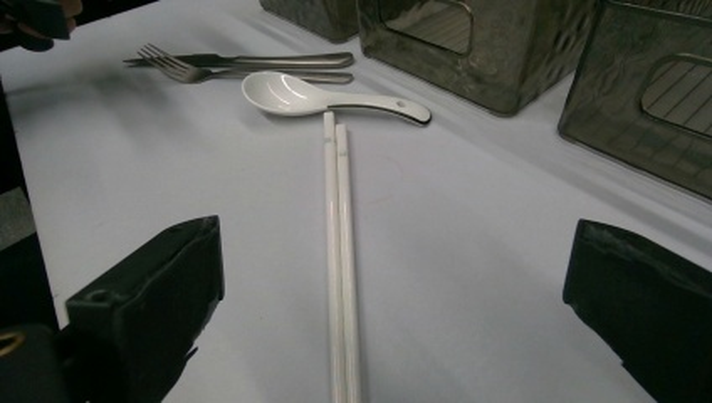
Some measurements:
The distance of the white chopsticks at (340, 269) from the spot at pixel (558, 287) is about 9.5 cm.
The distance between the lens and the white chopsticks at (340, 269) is 17.4 cm.
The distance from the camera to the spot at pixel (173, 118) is 28.7 cm.
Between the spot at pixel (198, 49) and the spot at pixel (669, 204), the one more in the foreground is the spot at pixel (669, 204).
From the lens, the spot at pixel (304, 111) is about 25.8 cm away.
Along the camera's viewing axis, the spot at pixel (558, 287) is 15.3 cm out.
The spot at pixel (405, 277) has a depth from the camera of 16.7 cm.
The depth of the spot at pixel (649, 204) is 17.5 cm.
